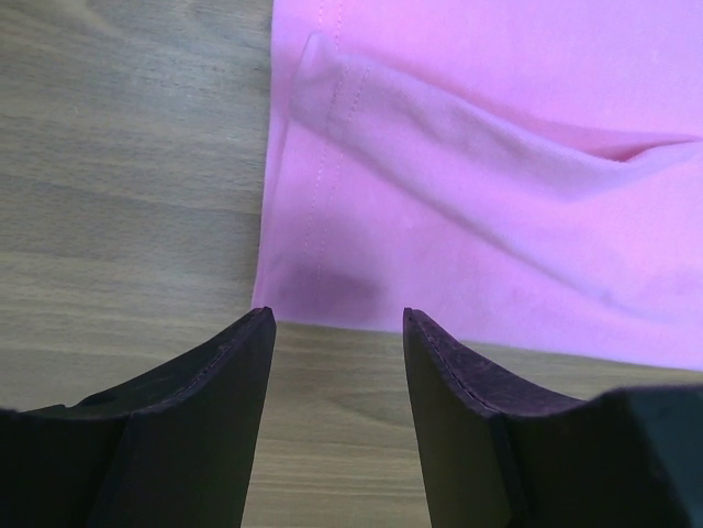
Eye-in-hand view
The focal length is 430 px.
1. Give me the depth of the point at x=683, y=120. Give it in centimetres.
16.1 centimetres or so.
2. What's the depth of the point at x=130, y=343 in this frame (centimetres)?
Maybe 17.7 centimetres.
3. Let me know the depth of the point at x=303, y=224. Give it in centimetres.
That's 16.5 centimetres.
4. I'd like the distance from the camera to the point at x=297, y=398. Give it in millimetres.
192 millimetres or so.
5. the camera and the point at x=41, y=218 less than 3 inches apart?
nope
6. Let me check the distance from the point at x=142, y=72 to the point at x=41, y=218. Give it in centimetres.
~6.7 centimetres
